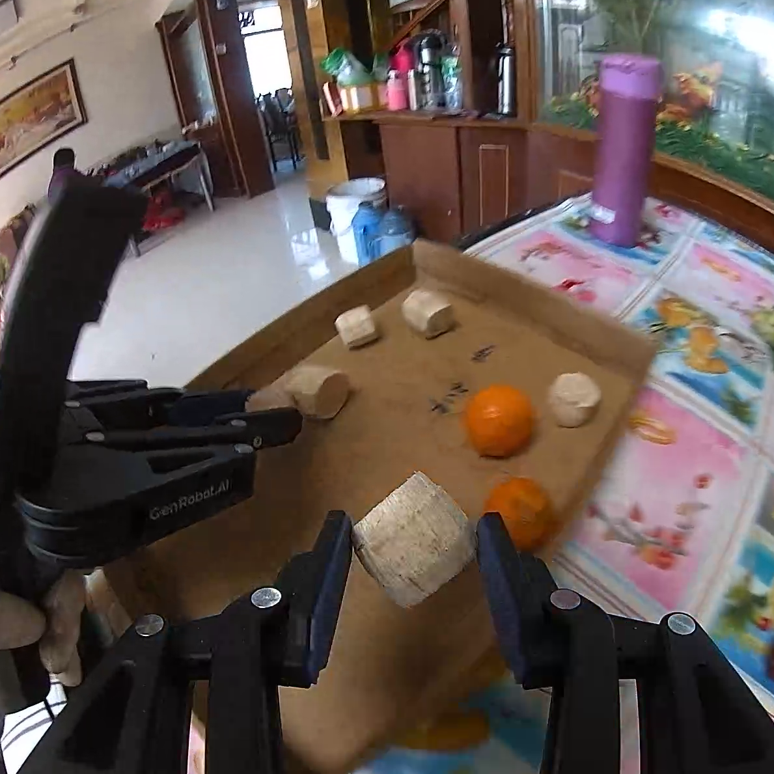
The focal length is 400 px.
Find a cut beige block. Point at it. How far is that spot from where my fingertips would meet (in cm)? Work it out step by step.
Where the fingertips would meet: pixel (414, 527), depth ≈ 12.9 cm
Cut beige block: pixel (414, 548), depth ≈ 11.3 cm
Forward = object depth - fingertip depth = 11.3 - 12.9 = -1.6 cm
Right of the fingertips ≈ 0.0 cm
Down from the fingertips ≈ 0.2 cm
Distance = √(forward² + right² + down²) = √((-1.6)² + 0.0² + 0.2²) = 1.6 cm
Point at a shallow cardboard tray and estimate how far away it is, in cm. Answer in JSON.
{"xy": [391, 436], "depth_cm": 21.9}
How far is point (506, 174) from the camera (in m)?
1.217
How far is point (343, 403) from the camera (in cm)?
23.2
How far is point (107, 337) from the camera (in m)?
1.803
